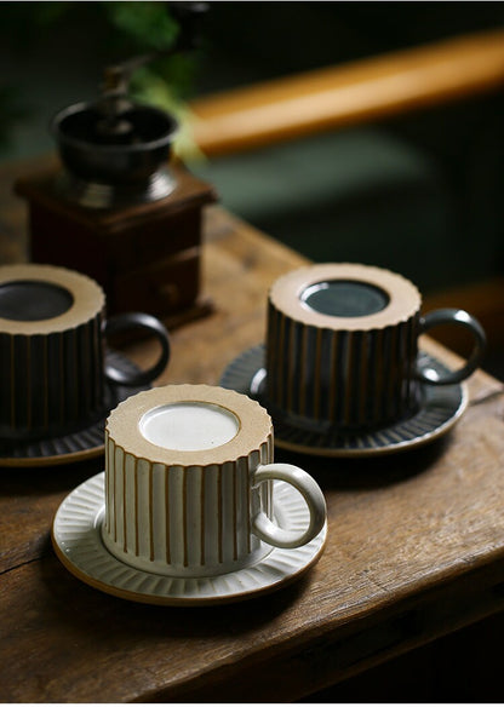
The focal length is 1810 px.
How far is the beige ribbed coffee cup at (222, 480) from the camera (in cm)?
95.8
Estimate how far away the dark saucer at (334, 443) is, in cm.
110.3
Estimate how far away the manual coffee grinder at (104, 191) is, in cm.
122.8
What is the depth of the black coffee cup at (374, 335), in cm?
109.6
